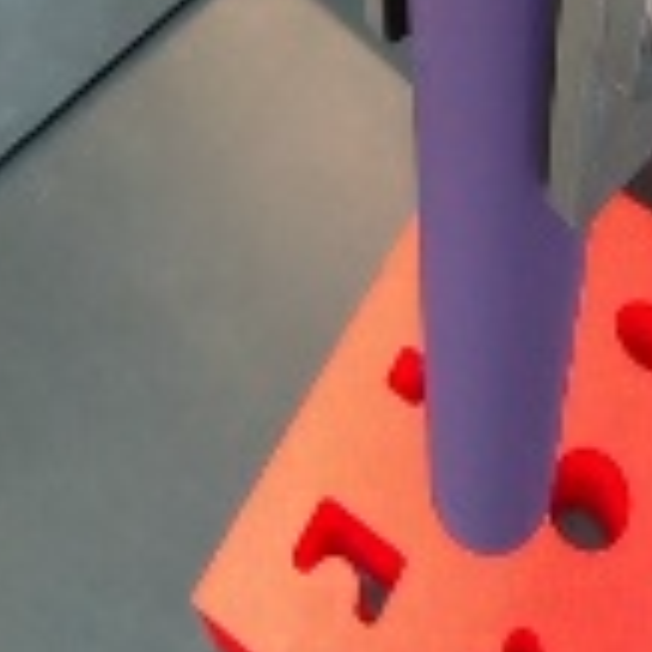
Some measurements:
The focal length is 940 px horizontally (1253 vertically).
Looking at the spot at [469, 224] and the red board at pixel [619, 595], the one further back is the red board at pixel [619, 595].
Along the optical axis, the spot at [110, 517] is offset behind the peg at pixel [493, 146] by 32 cm.
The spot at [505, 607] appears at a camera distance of 37 cm.
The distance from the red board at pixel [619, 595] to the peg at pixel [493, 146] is 27 cm.
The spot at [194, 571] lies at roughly 45 cm from the camera.
